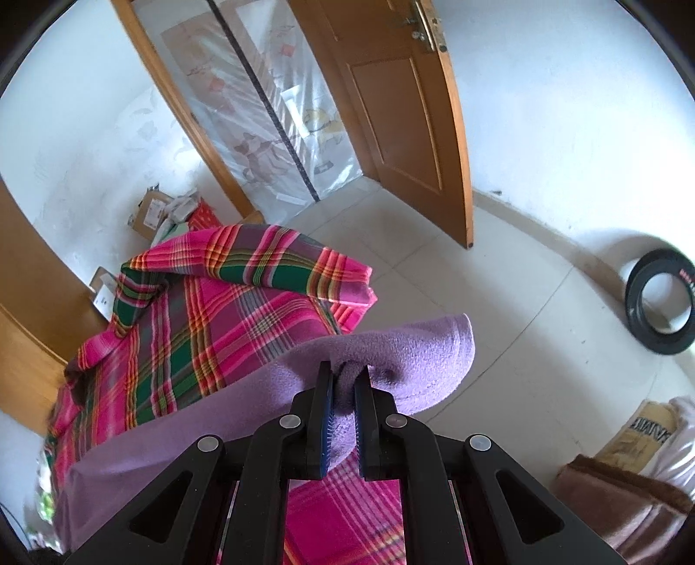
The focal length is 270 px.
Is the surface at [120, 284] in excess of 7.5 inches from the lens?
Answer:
yes
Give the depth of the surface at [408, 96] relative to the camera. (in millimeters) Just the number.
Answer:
762
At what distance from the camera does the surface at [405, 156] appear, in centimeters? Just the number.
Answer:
110
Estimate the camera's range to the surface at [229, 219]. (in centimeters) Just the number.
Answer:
123
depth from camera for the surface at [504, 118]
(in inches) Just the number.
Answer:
29
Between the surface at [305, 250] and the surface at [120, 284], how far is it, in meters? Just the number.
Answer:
0.30
